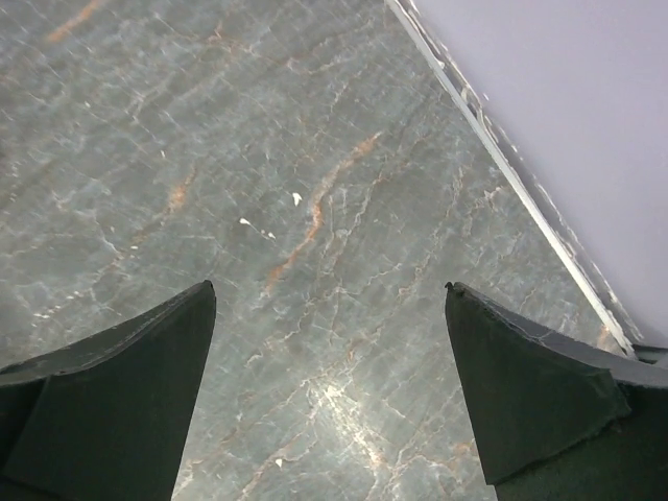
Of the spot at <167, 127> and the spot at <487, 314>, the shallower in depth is the spot at <487, 314>.
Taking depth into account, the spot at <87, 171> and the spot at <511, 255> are 36.2 cm apart.
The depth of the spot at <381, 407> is 32.1 cm.
